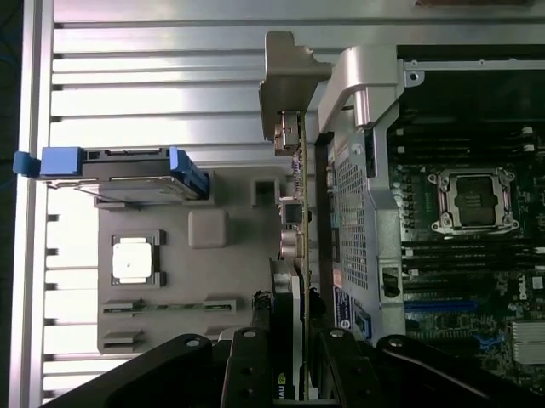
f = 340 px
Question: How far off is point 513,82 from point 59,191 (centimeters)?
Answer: Around 47.5 cm, point to point.

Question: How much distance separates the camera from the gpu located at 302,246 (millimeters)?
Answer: Its depth is about 147 mm.

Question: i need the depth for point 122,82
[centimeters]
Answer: Point 122,82 sits about 41.1 cm away.

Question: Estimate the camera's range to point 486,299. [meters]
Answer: Looks like 0.373 m.

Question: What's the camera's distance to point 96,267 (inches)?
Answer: 15.2 in or so.

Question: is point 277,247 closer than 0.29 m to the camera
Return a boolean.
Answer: false

